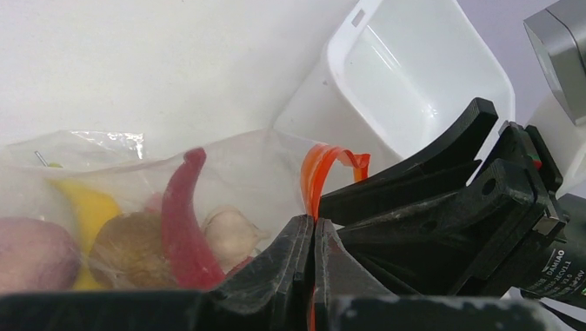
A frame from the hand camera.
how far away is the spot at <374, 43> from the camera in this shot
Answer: The spot at <374, 43> sits about 26.3 in away.
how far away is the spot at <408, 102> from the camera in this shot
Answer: The spot at <408, 102> sits about 26.8 in away.
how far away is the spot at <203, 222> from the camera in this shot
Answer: The spot at <203, 222> sits about 11.6 in away.
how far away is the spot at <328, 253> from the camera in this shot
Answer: The spot at <328, 253> sits about 4.0 in away.
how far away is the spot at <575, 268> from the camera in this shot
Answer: The spot at <575, 268> sits about 6.3 in away.
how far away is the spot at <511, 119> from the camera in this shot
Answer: The spot at <511, 119> sits about 23.0 in away.
